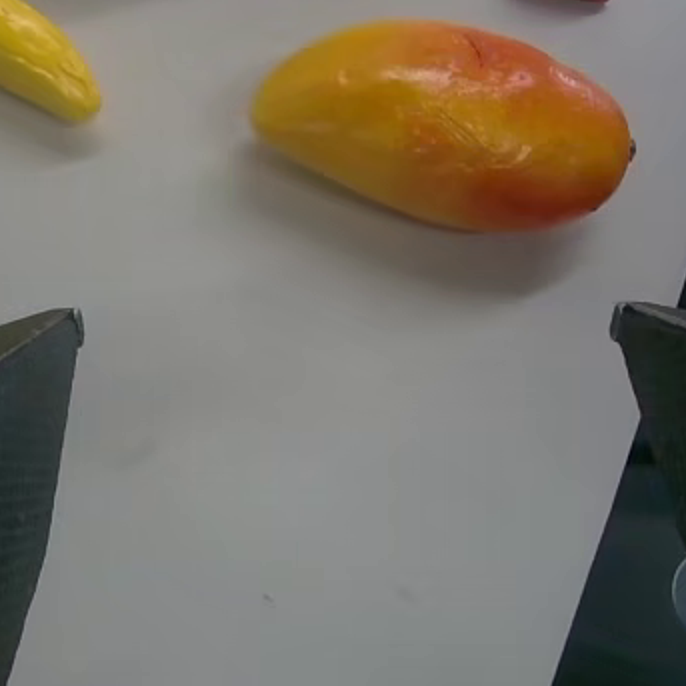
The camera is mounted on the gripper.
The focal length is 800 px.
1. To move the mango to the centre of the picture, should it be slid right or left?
Left.
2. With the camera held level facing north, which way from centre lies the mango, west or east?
East.
